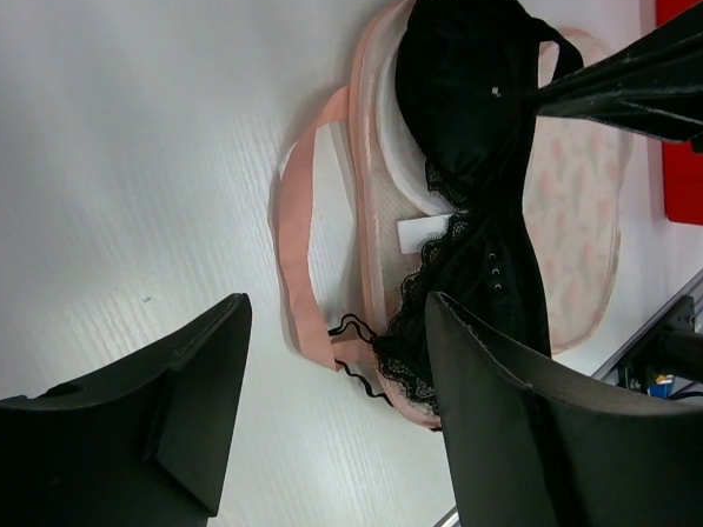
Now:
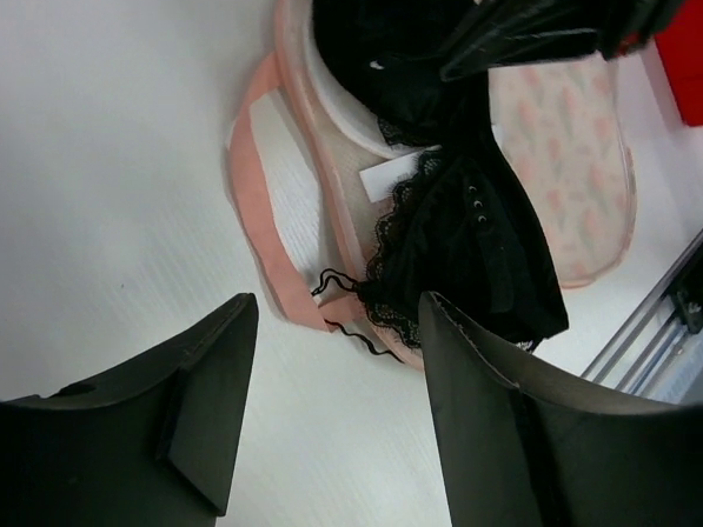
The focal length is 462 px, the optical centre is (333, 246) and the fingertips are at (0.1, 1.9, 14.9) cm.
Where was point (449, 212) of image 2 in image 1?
[466, 272]
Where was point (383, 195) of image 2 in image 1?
[413, 249]
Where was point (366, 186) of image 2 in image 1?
[401, 237]
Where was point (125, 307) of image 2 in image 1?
[144, 321]
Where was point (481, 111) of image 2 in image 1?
[517, 180]
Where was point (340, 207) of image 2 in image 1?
[373, 254]
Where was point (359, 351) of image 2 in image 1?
[357, 392]
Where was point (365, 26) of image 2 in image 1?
[448, 70]
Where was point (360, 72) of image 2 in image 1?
[428, 114]
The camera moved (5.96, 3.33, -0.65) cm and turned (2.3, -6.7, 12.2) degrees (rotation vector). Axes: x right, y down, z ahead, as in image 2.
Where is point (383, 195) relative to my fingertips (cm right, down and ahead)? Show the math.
Same point in image 1: (413, 249)
Lens distortion: small
With the camera's turn undone = (413, 249) rotated by (-2.3, 6.7, -12.2) degrees = (470, 244)
Shift in x = 470 − 383 = 87 px
Pixels from centre = 470 − 333 = 137 px
Depth = (focal length × move right − pixels from centre × move ahead) ÷ shift = (462 × 5.96 − 137 × (-0.65)) ÷ 87 = (2753.52 − (-89.05)) ÷ 87 = 2842.57 ÷ 87 = 32.7 cm
Right of the camera = (x − centre x) × depth ÷ focal length = (383 − 333) × 32.7 ÷ 462 = 3.5 cm
Down from the camera = (y − centre y) × depth ÷ focal length = (195 − 246) × 32.7 ÷ 462 = -3.6 cm
From the fingertips = (right, down, depth) − fingertips = (3.5, -3.6, 32.7) − (0.1, 1.9, 14.9) = (3.4, -5.5, 17.8) cm
Is that point where the fingertips would close? no
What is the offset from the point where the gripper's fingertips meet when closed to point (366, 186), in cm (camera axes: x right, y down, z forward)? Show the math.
Same point in image 1: (401, 237)
Lens distortion: small
With the camera's turn undone = (401, 237) rotated by (-2.3, 6.7, -12.2) degrees = (455, 235)
Shift in x = 455 − 366 = 89 px
Pixels from centre = 455 − 333 = 122 px
Depth = (focal length × move right − pixels from centre × move ahead) ÷ shift = (462 × 5.96 − 122 × (-0.65)) ÷ 89 = (2753.52 − (-79.3)) ÷ 89 = 2832.82 ÷ 89 = 31.8 cm
Right of the camera = (x − centre x) × depth ÷ focal length = (366 − 333) × 31.8 ÷ 462 = 2.3 cm
Down from the camera = (y − centre y) × depth ÷ focal length = (186 − 246) × 31.8 ÷ 462 = -4.1 cm
From the fingertips = (right, down, depth) − fingertips = (2.3, -4.1, 31.8) − (0.1, 1.9, 14.9) = (2.2, -6.0, 16.9) cm
Is that point where the fingertips would close? no
